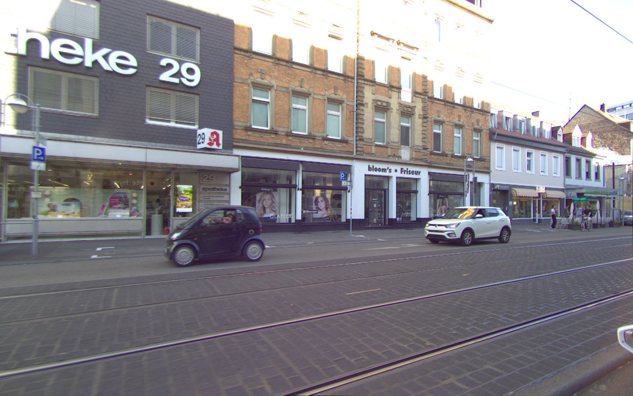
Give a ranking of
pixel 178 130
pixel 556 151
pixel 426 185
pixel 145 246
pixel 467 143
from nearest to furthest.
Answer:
pixel 145 246 < pixel 178 130 < pixel 426 185 < pixel 467 143 < pixel 556 151

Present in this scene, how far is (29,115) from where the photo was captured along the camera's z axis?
1223cm

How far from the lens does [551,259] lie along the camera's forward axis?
27.8 feet

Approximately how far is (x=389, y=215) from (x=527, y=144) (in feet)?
59.0

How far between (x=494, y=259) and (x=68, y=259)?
11700 millimetres

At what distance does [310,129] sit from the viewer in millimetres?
18498

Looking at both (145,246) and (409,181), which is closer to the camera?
(145,246)

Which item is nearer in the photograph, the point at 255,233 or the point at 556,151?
the point at 255,233

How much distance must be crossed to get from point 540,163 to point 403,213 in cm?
1839

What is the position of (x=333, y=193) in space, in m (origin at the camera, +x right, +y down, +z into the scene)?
(1.09, -0.46, 24.03)

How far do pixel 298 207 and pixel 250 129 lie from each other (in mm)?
4730

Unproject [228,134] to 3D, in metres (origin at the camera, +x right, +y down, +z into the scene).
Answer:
(-4.43, -3.11, 15.94)

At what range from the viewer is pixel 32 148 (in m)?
9.38

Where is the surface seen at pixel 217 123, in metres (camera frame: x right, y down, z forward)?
(-4.90, -3.56, 15.71)

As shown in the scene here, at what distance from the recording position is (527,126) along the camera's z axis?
31.6 m

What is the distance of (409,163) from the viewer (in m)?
22.0

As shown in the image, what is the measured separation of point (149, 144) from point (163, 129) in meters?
1.97

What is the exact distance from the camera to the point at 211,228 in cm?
852

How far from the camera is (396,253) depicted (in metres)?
9.47

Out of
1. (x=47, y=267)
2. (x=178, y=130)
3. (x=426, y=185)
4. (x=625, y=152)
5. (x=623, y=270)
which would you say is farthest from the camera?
(x=625, y=152)

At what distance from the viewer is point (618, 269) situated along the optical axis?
23.8 feet

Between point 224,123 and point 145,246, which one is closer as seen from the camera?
point 145,246

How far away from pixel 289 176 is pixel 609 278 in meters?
17.1
